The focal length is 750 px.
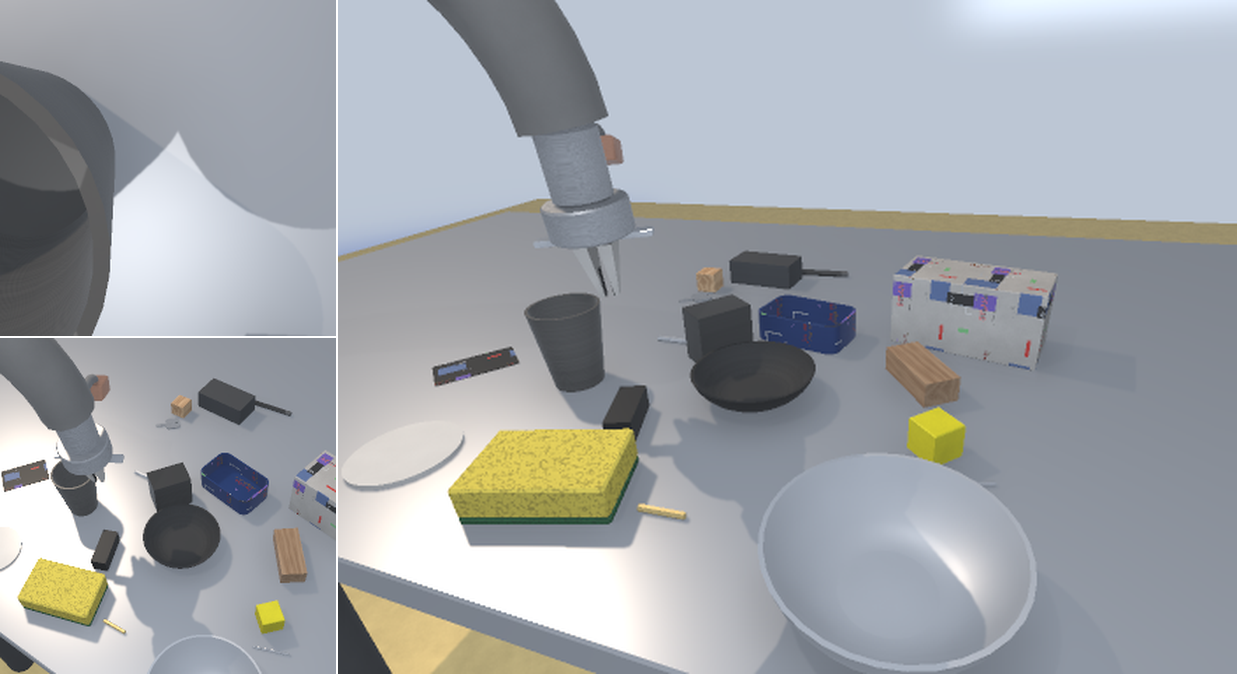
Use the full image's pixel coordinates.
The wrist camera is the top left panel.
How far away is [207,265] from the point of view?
0.225 metres

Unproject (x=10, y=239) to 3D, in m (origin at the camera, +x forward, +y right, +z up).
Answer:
(0.221, -0.045, -0.020)

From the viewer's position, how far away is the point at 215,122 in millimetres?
217

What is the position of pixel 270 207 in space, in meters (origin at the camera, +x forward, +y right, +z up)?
(0.221, 0.030, -0.011)

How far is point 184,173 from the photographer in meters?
0.220

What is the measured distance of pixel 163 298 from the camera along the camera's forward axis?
0.229 metres

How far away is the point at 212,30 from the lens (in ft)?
0.694

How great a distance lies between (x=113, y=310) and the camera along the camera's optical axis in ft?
0.756

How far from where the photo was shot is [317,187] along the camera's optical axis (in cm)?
21.8

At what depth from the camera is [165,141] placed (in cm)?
21.9

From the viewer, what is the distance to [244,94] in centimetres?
21.4

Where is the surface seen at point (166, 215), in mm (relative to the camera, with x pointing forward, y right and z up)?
(223, 0, -14)
